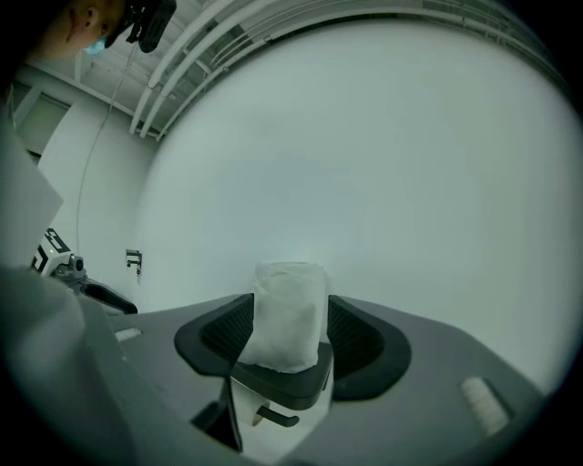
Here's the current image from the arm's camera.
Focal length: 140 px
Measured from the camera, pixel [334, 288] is 12.5 cm away.
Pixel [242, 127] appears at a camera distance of 25.3 cm.
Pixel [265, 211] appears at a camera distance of 18.0 cm.
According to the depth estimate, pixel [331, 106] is 16.2 cm from the camera.
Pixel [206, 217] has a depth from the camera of 24.7 cm.
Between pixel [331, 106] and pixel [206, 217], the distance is 29.3 cm.
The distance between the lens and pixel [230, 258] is 19.7 cm.
